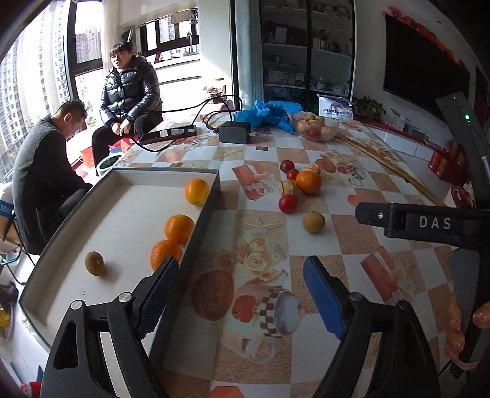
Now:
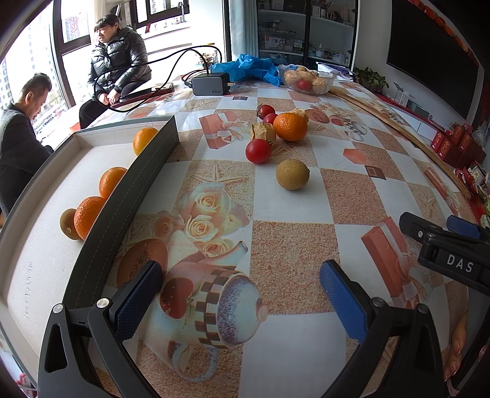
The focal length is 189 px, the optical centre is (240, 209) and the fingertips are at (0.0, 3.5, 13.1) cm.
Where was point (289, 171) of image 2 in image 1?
[311, 221]
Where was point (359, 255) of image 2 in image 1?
[359, 274]
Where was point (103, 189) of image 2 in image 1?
[170, 232]
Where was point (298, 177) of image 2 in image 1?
[317, 224]
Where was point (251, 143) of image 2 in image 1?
[283, 198]
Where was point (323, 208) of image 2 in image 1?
[334, 244]
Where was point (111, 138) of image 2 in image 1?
[154, 180]
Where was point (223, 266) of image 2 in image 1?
[274, 286]
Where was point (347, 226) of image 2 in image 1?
[351, 256]
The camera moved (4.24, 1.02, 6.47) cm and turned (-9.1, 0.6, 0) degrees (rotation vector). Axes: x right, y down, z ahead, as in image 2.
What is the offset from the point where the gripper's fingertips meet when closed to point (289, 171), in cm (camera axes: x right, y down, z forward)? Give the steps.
Same point in image 1: (311, 221)
Lens distortion: too large to triangulate
Depth ≈ 14.2 cm
Right of the camera ≈ 3.8 cm
Down from the camera ≈ -3.0 cm
From the fingertips = (right, down, depth) - fingertips = (3.8, -3.0, 14.2) - (0.0, 3.5, 13.1) = (3.8, -6.5, 1.1) cm
If I closed now, would that point be between the fingertips? no
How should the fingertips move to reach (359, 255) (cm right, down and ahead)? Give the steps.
Same point in image 1: (359, 274)
Lens distortion: too large to triangulate
Depth ≈ 11.8 cm
Right of the camera ≈ 8.8 cm
Down from the camera ≈ 3.4 cm
From the fingertips = (right, down, depth) - fingertips = (8.8, 3.4, 11.8) - (0.0, 3.5, 13.1) = (8.8, -0.1, -1.3) cm
If I closed now, would that point be between the fingertips? no
